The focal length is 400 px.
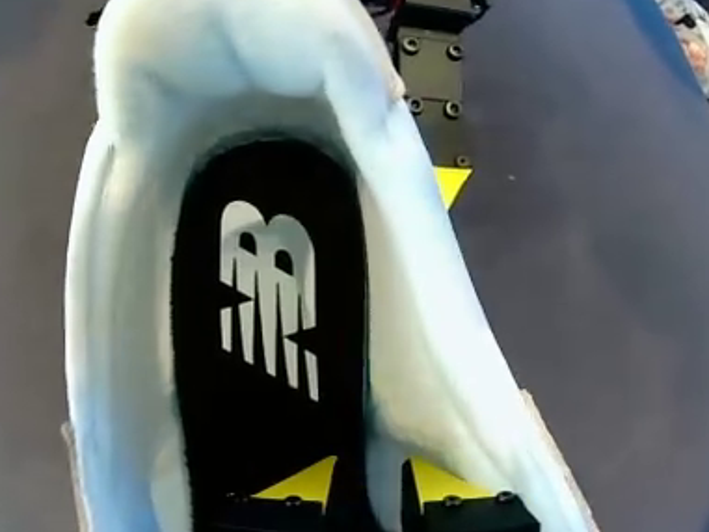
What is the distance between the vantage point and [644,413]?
16.4 cm

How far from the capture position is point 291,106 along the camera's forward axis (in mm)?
85

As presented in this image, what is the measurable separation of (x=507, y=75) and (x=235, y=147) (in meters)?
0.15

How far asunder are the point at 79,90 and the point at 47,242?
0.08m

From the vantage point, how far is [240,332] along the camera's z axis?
11.2 cm

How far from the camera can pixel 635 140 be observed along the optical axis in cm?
19.0

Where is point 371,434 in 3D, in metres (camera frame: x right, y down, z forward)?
(0.005, 0.050, 0.109)

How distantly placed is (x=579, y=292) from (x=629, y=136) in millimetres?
114

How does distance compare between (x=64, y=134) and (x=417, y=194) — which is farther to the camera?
(x=64, y=134)

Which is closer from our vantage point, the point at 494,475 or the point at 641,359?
the point at 494,475

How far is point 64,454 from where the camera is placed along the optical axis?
130 mm

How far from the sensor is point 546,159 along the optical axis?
0.18 m

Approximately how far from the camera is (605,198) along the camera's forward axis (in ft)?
0.59

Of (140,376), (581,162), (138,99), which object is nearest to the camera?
(138,99)

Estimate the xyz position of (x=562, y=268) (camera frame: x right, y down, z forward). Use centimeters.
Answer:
(9.9, -0.1, 16.9)

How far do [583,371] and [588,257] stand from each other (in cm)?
5.7

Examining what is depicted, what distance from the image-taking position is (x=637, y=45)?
209 mm
